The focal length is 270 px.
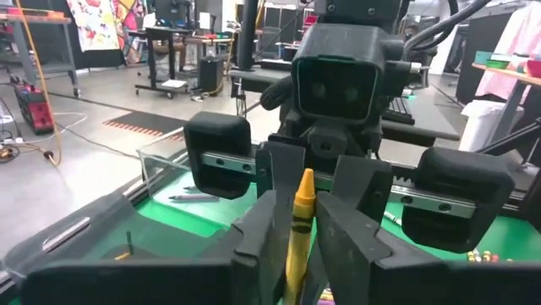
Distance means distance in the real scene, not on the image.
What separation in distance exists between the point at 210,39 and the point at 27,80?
2440 mm

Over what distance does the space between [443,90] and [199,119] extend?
5488 mm

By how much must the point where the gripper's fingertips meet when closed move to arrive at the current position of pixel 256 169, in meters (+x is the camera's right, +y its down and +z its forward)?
(-0.020, -0.010, 0.056)

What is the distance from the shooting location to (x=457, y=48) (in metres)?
4.724

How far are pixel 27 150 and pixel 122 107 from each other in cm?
134.1

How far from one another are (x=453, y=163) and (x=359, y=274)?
10.9cm

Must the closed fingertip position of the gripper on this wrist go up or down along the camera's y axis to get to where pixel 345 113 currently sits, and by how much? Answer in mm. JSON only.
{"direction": "up", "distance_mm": 44}

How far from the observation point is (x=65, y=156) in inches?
91.69

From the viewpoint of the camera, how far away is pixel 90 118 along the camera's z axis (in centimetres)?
313.1

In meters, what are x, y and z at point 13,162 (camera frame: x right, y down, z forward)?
(-2.077, 0.058, 2.173)

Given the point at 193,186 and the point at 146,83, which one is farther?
the point at 146,83

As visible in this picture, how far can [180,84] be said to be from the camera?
424.4cm

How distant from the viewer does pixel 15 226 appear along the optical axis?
157.3 cm

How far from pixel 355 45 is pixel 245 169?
0.100 m

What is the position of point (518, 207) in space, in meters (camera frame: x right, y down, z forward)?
(0.507, 0.107, 0.559)

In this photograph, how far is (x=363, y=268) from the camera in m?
0.061

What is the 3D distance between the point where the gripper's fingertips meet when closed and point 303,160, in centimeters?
4.9

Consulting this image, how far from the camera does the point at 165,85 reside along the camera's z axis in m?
4.182

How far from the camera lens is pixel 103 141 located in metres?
2.657

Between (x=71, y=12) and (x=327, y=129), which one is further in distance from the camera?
(x=71, y=12)

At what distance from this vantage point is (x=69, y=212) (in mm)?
1725

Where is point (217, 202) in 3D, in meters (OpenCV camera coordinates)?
(-0.102, 0.087, 0.506)

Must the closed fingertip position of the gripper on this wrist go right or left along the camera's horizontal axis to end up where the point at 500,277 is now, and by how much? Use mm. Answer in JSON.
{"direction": "right", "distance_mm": 19}

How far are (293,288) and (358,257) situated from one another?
5.6cm

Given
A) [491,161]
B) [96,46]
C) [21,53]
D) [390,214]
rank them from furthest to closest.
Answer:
[96,46] → [21,53] → [390,214] → [491,161]

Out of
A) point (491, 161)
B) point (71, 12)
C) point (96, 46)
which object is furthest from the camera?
point (96, 46)

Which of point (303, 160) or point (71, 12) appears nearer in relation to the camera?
point (303, 160)
